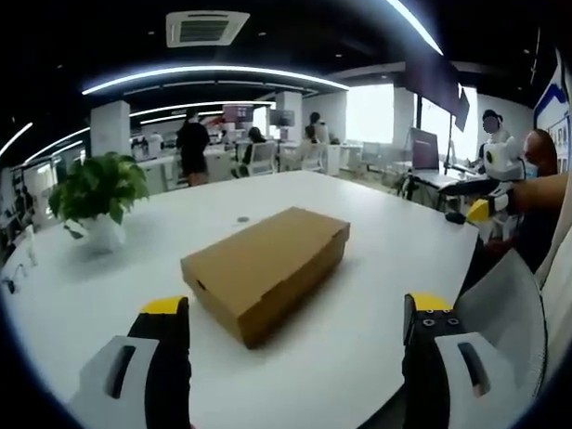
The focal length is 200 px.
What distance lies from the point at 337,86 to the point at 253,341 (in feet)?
20.87

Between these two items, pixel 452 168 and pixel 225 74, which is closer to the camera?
pixel 452 168

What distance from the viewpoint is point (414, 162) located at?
80.3cm

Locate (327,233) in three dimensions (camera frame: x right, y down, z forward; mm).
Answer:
(78, 36, 363)

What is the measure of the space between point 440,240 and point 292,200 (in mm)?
582

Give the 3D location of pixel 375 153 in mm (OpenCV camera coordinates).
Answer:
(2221, -1518, 4365)

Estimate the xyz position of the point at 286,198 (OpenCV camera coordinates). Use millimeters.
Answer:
(2, -68, 824)

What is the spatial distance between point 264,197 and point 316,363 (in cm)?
70.1

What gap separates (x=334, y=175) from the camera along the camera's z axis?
14.775ft

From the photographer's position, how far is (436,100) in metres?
0.65

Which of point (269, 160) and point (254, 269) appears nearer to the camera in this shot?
point (254, 269)

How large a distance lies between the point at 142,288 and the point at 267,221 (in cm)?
32.4

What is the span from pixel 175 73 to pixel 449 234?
5.34m

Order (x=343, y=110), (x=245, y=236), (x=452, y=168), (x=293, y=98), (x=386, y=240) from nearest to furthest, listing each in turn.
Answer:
(x=245, y=236) < (x=386, y=240) < (x=452, y=168) < (x=343, y=110) < (x=293, y=98)

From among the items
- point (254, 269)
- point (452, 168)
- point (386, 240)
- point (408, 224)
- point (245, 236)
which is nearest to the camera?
point (254, 269)

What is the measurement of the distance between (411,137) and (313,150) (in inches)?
99.11

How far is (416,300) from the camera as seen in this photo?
86 mm

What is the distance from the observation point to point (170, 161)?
2.75 metres

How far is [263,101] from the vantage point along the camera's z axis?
602.5 centimetres

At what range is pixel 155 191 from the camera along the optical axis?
8.599 ft

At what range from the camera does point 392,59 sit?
2.72 m

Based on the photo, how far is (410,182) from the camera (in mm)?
976
